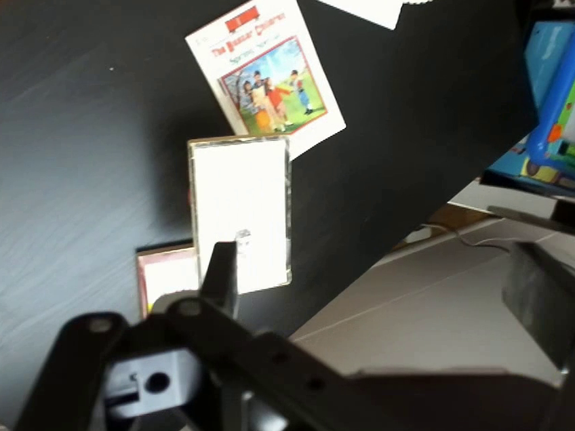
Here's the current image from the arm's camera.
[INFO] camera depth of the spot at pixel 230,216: 51.8 cm.
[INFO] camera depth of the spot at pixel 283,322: 72.2 cm.
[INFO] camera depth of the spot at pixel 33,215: 52.2 cm.
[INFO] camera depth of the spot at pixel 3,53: 46.4 cm.
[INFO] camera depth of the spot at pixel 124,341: 10.5 cm.
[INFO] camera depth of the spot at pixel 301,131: 63.0 cm.
